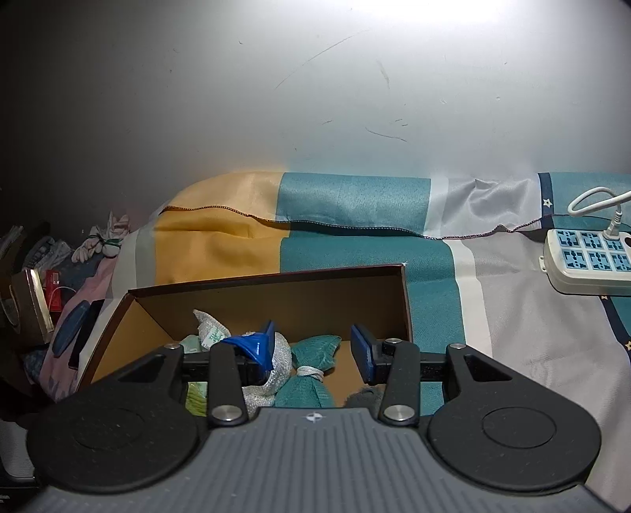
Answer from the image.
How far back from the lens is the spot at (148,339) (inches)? About 13.0 inches from the camera.
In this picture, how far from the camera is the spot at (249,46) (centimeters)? Close to 34.6 centimeters.
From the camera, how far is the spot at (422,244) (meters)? It's roughly 0.378 meters from the lens.
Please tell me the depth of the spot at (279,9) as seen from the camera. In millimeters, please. Estimated at 300 millimeters.
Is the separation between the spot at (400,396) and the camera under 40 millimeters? no
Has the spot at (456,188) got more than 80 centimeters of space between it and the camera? no
